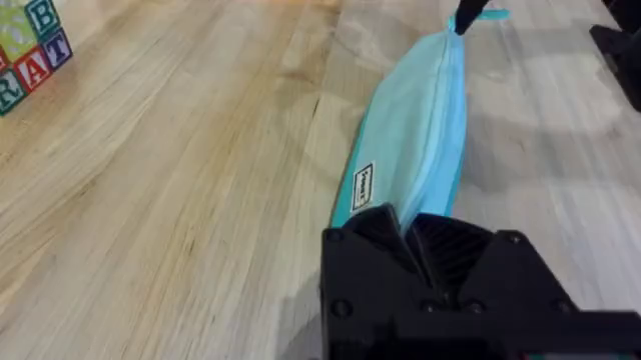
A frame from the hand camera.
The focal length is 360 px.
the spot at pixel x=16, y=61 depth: 28.4 cm
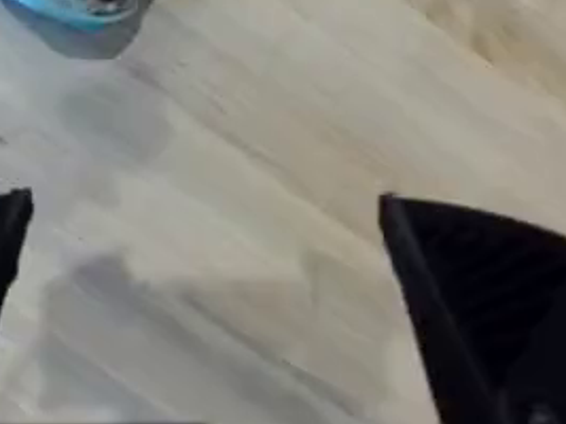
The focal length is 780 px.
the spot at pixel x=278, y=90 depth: 46.2 cm
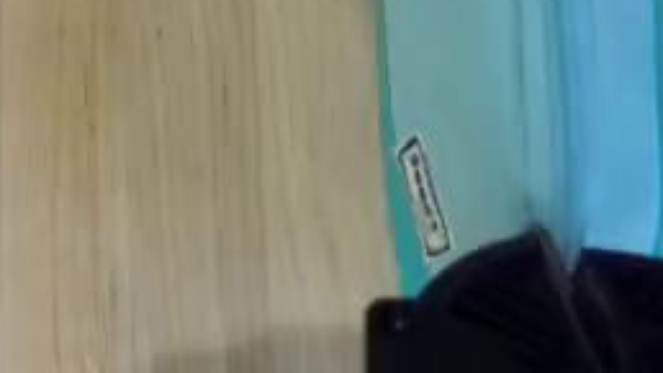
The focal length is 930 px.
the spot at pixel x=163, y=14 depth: 33.1 cm
